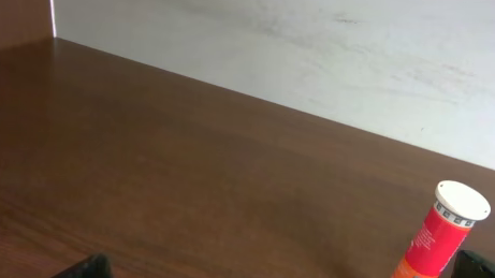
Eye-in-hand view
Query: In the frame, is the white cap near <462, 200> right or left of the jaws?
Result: right
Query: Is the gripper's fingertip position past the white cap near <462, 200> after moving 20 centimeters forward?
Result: yes
